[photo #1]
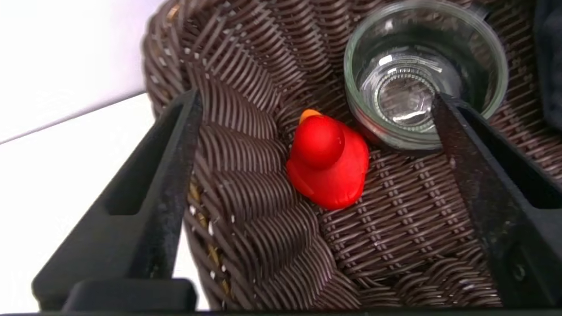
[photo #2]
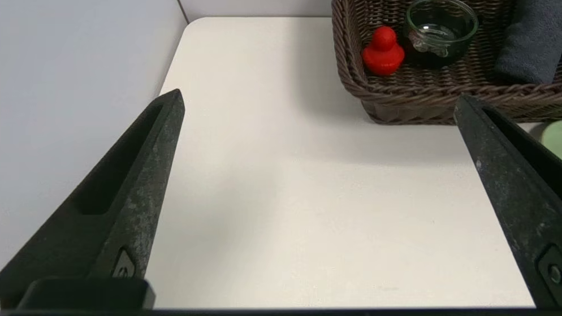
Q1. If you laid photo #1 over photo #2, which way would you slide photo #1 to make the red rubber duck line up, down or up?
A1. up

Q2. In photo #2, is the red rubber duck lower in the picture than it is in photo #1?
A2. no

